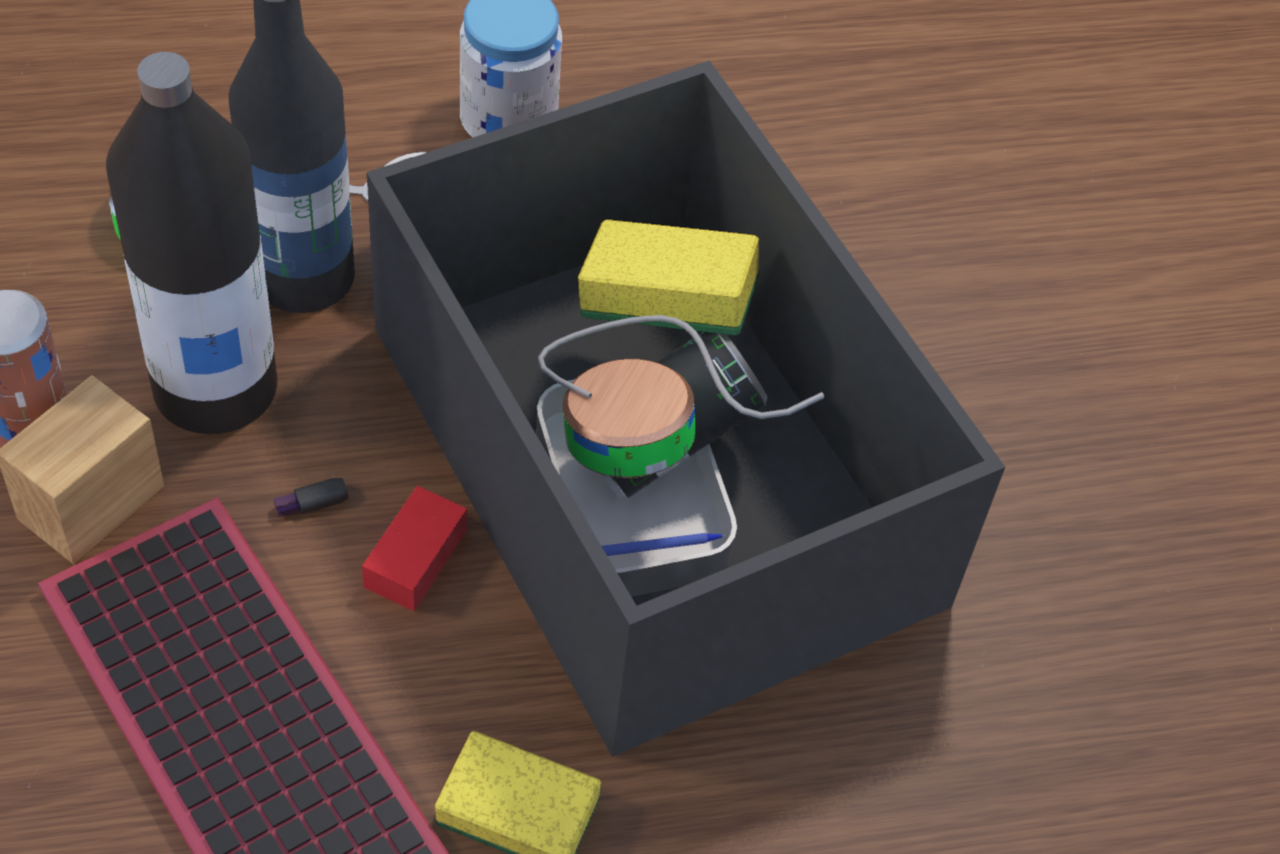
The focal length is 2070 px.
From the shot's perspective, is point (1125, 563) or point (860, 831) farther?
point (1125, 563)

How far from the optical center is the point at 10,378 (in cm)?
133.3

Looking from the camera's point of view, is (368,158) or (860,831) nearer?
(860,831)

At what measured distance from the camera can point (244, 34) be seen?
1671 millimetres

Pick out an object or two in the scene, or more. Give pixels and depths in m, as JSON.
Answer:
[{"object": "jar", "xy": [508, 63], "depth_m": 1.540}]

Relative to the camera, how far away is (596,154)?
1457mm

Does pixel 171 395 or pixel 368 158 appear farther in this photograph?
pixel 368 158

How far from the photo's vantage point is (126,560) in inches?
53.61

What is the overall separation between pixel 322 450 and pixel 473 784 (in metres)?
0.29

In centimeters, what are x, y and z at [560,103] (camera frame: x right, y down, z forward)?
(-6.4, -25.8, 165.1)

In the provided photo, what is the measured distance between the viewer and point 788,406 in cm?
149.0

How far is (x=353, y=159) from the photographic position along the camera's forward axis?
1.60 metres

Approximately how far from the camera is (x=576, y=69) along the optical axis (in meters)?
1.68

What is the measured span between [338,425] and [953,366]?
17.76 inches

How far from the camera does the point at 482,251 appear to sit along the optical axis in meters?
1.48

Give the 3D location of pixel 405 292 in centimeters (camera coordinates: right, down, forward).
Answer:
(-15.7, -9.0, 138.7)

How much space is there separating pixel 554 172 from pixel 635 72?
25.8cm

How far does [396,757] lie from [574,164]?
0.43 meters
